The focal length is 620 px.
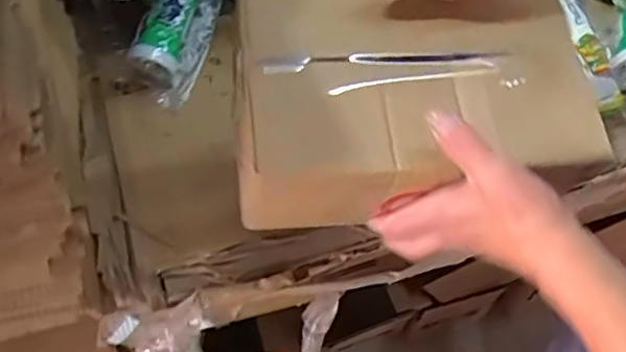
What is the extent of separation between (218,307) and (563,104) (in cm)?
34.5

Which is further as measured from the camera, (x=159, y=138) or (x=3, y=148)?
(x=159, y=138)

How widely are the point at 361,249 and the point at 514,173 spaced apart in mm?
227

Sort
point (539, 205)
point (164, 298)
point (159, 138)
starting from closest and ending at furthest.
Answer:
1. point (539, 205)
2. point (164, 298)
3. point (159, 138)

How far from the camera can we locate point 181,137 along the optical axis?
2.216 feet

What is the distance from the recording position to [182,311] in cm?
57.4

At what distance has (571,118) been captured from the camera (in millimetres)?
462

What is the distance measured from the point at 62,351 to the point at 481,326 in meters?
0.91

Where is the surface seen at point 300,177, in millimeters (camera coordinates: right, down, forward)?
(-10, 1, 470)

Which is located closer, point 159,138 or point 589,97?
point 589,97

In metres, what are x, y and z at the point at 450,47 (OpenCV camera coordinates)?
(0.105, -0.098, 0.476)

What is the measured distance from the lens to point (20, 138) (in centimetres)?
32.6

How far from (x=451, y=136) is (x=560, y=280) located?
4.41 inches

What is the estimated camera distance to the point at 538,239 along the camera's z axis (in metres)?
0.40

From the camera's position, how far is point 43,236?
42.5 cm

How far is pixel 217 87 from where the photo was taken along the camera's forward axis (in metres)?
0.72

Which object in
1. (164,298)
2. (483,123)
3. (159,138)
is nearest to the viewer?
(483,123)

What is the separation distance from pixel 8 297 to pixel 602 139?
0.46 meters

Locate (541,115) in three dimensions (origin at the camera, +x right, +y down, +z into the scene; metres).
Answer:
(0.167, -0.044, 0.461)

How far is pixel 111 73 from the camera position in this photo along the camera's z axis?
28.95 inches

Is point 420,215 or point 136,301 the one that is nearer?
point 420,215

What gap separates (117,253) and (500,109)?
0.39 meters

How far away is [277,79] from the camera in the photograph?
1.433 feet
